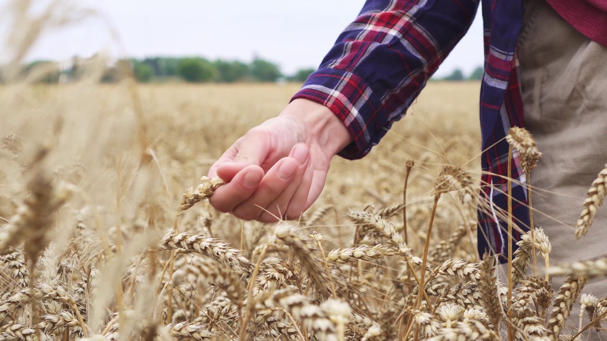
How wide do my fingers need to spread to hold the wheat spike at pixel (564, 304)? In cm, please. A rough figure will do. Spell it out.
Two centimetres.
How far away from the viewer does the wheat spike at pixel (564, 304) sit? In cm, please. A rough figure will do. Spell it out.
Sixty-one centimetres.
